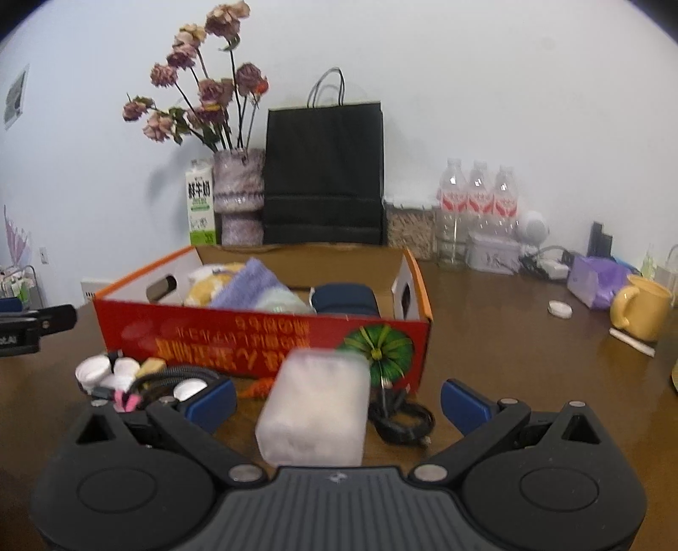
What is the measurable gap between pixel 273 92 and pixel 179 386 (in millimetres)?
717

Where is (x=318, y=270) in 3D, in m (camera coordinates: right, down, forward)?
(-0.031, -0.050, 0.444)

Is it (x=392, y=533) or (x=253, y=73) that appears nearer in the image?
(x=392, y=533)

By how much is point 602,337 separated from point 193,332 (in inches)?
19.34

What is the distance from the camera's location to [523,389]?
0.24 m

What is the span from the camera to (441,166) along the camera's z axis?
0.64 metres

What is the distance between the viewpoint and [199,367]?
247mm

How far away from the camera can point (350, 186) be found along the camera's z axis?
1.950ft

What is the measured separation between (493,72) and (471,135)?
0.18 meters

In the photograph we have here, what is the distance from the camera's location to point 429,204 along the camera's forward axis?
0.58 meters

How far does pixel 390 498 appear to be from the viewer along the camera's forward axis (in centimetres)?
4.9

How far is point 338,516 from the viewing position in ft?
0.15

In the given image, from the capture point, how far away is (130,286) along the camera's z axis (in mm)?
308

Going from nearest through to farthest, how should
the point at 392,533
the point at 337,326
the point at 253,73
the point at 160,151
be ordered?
the point at 392,533 → the point at 337,326 → the point at 253,73 → the point at 160,151

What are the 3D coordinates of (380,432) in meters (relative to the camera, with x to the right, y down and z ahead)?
(0.028, 0.087, 0.203)

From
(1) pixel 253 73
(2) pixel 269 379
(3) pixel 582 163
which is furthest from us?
(3) pixel 582 163

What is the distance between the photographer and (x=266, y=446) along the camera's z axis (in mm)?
171

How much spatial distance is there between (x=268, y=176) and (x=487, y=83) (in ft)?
1.82

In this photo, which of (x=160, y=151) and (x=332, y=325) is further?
(x=160, y=151)

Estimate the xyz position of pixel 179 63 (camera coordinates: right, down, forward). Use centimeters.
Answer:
(-31.3, -47.4, 41.9)

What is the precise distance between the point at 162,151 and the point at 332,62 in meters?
0.55

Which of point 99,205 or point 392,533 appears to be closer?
point 392,533

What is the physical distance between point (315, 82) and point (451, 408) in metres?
0.76
